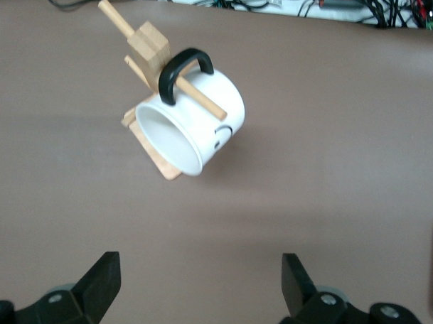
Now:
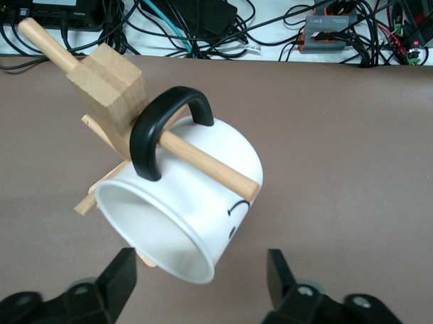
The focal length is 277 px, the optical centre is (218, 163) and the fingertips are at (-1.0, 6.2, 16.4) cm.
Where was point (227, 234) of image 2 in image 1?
[213, 145]
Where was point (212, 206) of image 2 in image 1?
[203, 124]
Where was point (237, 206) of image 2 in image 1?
[222, 129]
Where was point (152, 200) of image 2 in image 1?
[169, 117]
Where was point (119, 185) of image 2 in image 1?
[150, 107]
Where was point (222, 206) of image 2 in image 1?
[210, 126]
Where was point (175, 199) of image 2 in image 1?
[182, 118]
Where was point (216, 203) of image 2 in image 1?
[205, 123]
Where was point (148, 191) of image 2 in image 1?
[167, 111]
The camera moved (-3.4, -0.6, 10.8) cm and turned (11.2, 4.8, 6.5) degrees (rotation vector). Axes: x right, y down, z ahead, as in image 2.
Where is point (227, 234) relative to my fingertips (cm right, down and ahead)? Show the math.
Same point in image 1: (213, 145)
Lens distortion: small
Corrected for the turn = (213, 145) rotated by (-11.2, -4.8, -6.5) degrees = (191, 201)
Disparity in x = 191 − 227 = -36 px
Pixels from centre = 191 − 218 = -27 px
Depth = (focal length × move right − pixels from centre × move ahead) ÷ disparity = (277 × (-3.4) − (-27) × 10.8) ÷ (-36) = (-941.8 − (-291.6)) ÷ (-36) = -650.2 ÷ (-36) = 18.1 cm
Right of the camera = (x − centre x) × depth ÷ focal length = (227 − 218) × 18.1 ÷ 277 = 0.6 cm
Down from the camera = (y − centre y) × depth ÷ focal length = (234 − 163) × 18.1 ÷ 277 = 4.6 cm
From the fingertips = (right, down, depth) − fingertips = (0.6, 4.6, 18.1) − (-1.0, 6.2, 16.4) = (1.6, -1.6, 1.7) cm
Between the fingers? no
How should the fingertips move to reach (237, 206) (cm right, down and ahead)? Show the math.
Same point in image 1: (222, 129)
Lens distortion: small
Corrected for the turn = (222, 129) rotated by (-11.2, -4.8, -6.5) degrees = (198, 184)
Disparity in x = 198 − 237 = -39 px
Pixels from centre = 198 − 218 = -20 px
Depth = (focal length × move right − pixels from centre × move ahead) ÷ disparity = (277 × (-3.4) − (-20) × 10.8) ÷ (-39) = (-941.8 − (-216)) ÷ (-39) = -725.8 ÷ (-39) = 18.6 cm
Right of the camera = (x − centre x) × depth ÷ focal length = (237 − 218) × 18.6 ÷ 277 = 1.3 cm
Down from the camera = (y − centre y) × depth ÷ focal length = (206 − 163) × 18.6 ÷ 277 = 2.9 cm
From the fingertips = (right, down, depth) − fingertips = (1.3, 2.9, 18.6) − (-1.0, 6.2, 16.4) = (2.3, -3.3, 2.2) cm
Between the fingers? no
